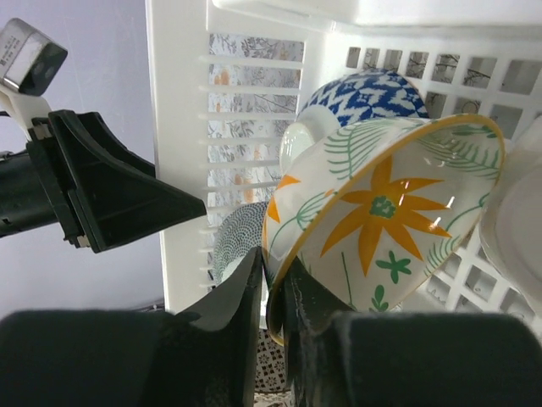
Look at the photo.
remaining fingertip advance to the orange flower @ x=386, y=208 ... 0.03 m
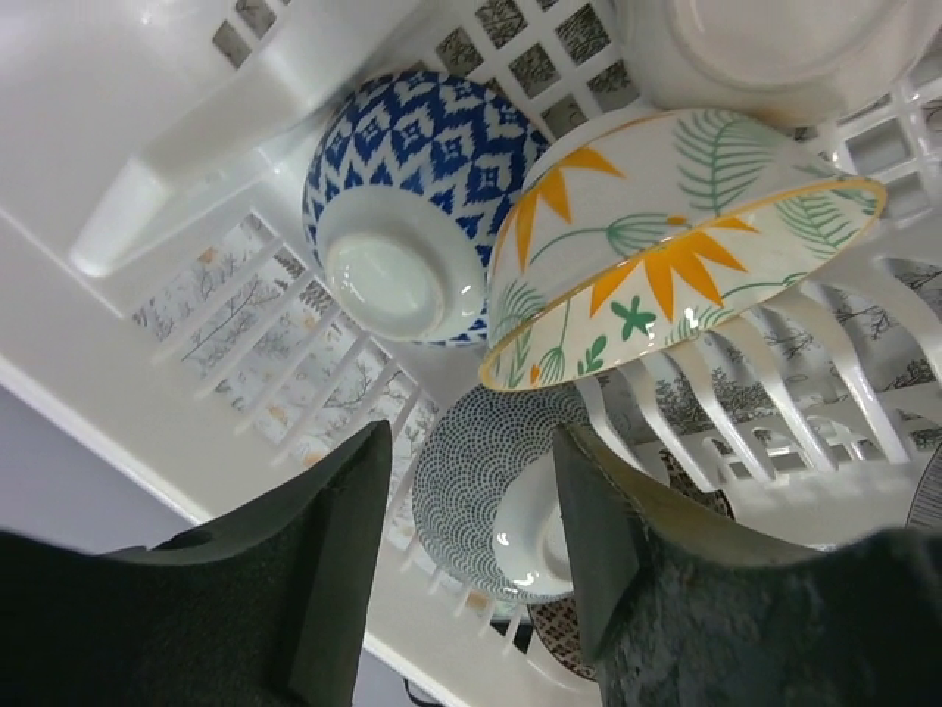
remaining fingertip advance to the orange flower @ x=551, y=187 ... 0.05 m
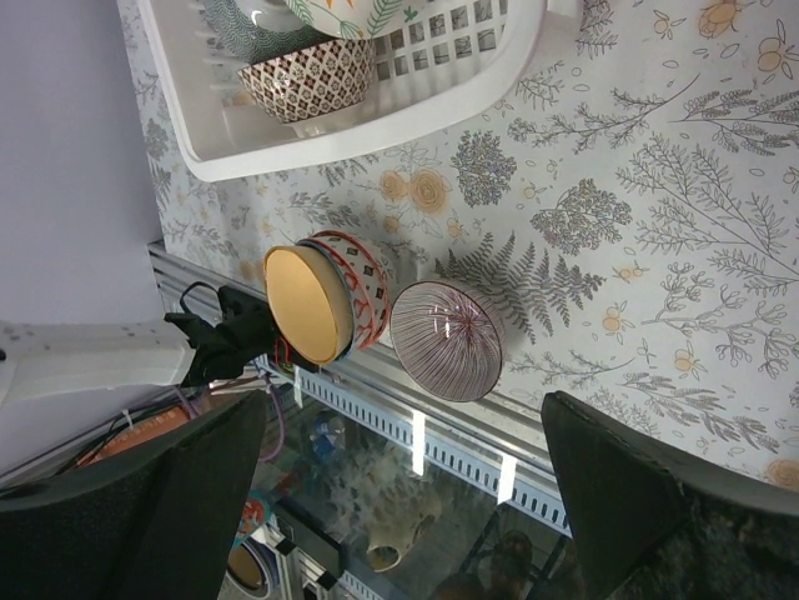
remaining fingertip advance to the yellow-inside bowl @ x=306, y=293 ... 0.20 m
